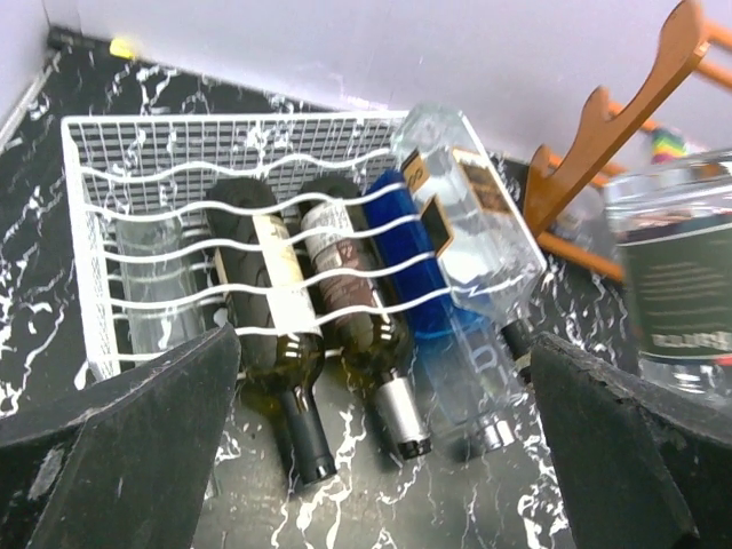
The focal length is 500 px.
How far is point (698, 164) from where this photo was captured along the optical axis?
0.26 meters

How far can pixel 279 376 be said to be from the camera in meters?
0.42

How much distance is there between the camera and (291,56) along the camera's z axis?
2.186 feet

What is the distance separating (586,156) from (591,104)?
0.09 meters

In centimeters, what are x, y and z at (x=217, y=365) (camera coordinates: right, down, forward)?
(-4.0, 2.5, 13.6)

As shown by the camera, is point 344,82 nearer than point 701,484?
No

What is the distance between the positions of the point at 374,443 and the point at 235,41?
1.735ft

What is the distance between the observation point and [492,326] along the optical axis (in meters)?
0.49

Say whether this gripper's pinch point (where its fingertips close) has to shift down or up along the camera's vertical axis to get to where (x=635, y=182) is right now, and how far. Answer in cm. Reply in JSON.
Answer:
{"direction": "up", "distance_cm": 7.2}

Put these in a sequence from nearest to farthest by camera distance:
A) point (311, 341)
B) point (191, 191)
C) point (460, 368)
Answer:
point (311, 341)
point (460, 368)
point (191, 191)

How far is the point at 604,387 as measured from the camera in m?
0.10

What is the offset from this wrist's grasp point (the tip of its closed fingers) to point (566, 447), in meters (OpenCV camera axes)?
(0.044, 0.023, -0.032)

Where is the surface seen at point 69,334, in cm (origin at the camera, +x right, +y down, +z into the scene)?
(-26.3, 5.3, 44.8)

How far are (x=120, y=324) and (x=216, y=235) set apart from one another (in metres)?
0.12

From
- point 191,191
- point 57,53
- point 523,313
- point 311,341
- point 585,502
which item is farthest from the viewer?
point 57,53

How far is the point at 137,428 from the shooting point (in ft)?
0.31

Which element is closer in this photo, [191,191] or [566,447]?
[566,447]

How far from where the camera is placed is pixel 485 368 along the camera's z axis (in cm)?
45.9

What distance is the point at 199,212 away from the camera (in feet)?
1.77

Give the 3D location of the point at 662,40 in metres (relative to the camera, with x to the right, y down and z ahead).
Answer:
(0.295, -0.233, 0.476)

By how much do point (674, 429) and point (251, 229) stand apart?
42.2 centimetres

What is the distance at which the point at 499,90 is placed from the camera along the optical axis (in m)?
0.69

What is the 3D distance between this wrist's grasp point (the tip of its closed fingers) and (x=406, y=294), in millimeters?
327

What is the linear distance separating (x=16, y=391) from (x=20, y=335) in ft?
0.17

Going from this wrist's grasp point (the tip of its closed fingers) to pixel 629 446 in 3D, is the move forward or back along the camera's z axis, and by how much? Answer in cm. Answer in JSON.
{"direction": "back", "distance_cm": 6.2}

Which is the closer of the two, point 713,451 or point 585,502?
point 713,451

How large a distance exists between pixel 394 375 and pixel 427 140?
22.0cm
